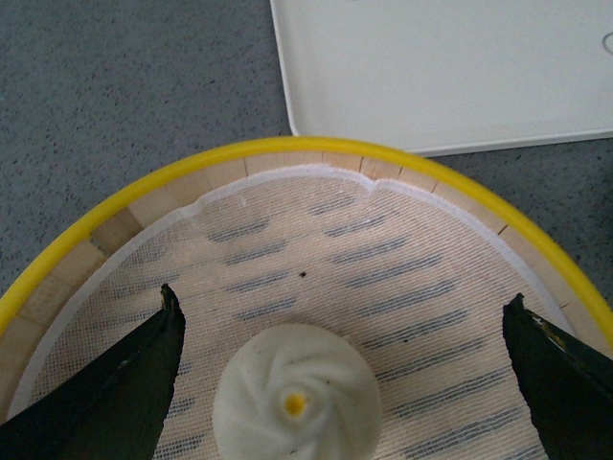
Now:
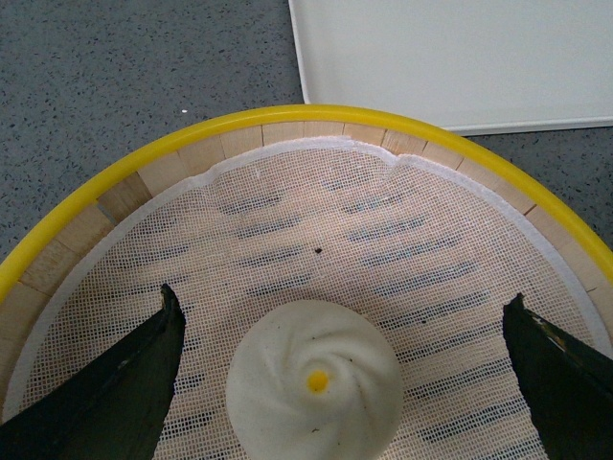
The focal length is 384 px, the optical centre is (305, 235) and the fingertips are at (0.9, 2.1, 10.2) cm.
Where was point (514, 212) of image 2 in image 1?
[489, 231]
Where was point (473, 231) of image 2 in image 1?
[452, 250]
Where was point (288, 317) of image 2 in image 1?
[269, 342]
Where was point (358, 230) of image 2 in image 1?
[342, 253]
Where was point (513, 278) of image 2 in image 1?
[492, 295]
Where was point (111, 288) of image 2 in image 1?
[106, 317]
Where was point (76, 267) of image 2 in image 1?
[71, 299]
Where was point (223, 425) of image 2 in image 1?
[212, 448]
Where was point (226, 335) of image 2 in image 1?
[215, 359]
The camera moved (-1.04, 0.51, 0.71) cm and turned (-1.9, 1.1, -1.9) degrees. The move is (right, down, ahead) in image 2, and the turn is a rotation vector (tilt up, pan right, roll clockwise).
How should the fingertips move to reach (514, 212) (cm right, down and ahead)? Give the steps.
Match in image 1: (489, 231)
Lens distortion: small
Corrected for the turn = (489, 231) rotated by (1.9, -1.1, 1.9) degrees = (480, 224)
Disparity in x = 480 - 514 = -34 px
Pixels from centre = 480 - 305 = 175 px
Depth = (focal length * move right - pixels from centre * move ahead) / disparity = (384 * (-1.04) - 175 * 0.71) / (-34) = (-399.36 - 124.25) / (-34) = -523.61 / (-34) = 15.4 cm
Right of the camera = (x - centre x) * depth / focal length = (514 - 305) * 15.4 / 384 = 8.4 cm
Down from the camera = (y - centre y) * depth / focal length = (212 - 235) * 15.4 / 384 = -0.9 cm
Offset = (right, down, depth) - fingertips = (8.4, -0.9, 15.4) - (0.9, 2.1, 10.2) = (7.5, -3.0, 5.2) cm
Is that point where the fingertips would close? no
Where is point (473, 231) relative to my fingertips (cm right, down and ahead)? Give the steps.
Match in image 1: (452, 250)
Lens distortion: small
Corrected for the turn = (452, 250) rotated by (1.9, -1.1, 1.9) degrees = (443, 242)
Disparity in x = 443 - 473 = -30 px
Pixels from centre = 443 - 305 = 138 px
Depth = (focal length * move right - pixels from centre * move ahead) / disparity = (384 * (-1.04) - 138 * 0.71) / (-30) = (-399.36 - 97.98) / (-30) = -497.34 / (-30) = 16.6 cm
Right of the camera = (x - centre x) * depth / focal length = (473 - 305) * 16.6 / 384 = 7.3 cm
Down from the camera = (y - centre y) * depth / focal length = (231 - 235) * 16.6 / 384 = -0.2 cm
Offset = (right, down, depth) - fingertips = (7.3, -0.2, 16.6) - (0.9, 2.1, 10.2) = (6.4, -2.3, 6.4) cm
Is that point where the fingertips would close? no
